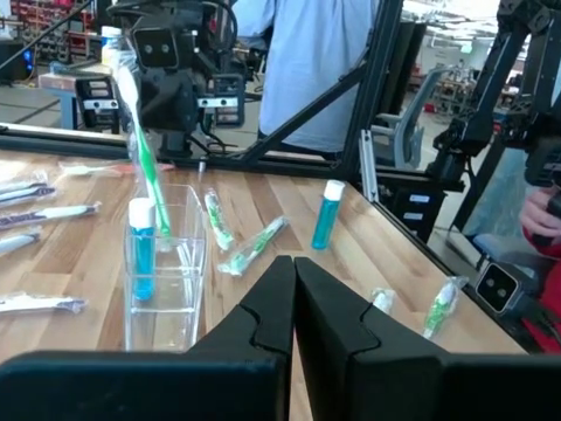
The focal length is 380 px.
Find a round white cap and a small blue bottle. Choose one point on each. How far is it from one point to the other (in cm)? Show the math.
Round white cap: pixel (330, 194), depth ≈ 52.6 cm
Small blue bottle: pixel (325, 216), depth ≈ 53.3 cm
Gap across the image ≈ 3.1 cm
Depth gap = 53.3 - 52.6 = 0.7 cm
Straight-line distance = √(gap across the image² + depth gap²) = √(3.1² + 0.7²) = 3.2 cm
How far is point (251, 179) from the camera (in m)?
0.80
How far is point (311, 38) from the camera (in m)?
1.01
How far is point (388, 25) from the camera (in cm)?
76.0
